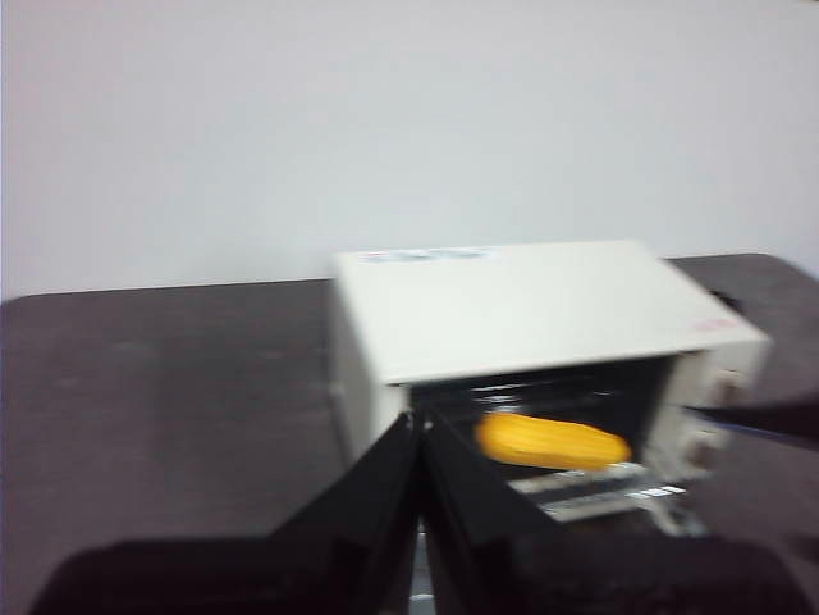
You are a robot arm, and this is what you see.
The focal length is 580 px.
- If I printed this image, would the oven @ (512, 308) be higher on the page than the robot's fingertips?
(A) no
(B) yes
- B
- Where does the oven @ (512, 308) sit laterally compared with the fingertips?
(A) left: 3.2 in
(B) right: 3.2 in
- B
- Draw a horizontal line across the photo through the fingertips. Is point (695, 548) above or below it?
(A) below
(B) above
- A
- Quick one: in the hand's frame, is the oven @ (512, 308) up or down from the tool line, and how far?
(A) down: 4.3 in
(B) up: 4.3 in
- A
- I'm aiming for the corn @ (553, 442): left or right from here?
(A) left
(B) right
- B
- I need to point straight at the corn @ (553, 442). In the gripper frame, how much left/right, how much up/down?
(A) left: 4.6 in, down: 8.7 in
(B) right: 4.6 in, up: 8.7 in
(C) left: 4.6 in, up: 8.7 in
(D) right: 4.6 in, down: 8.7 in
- D
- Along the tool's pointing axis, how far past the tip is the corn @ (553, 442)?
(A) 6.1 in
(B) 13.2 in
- B
